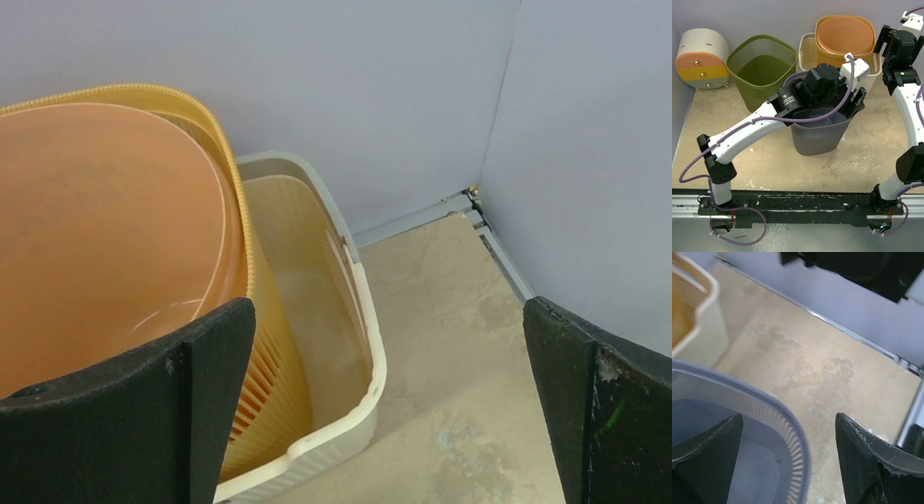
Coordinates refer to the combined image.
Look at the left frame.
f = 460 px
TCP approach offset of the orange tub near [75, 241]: 164 millimeters
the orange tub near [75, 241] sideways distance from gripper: Left 263 millimeters
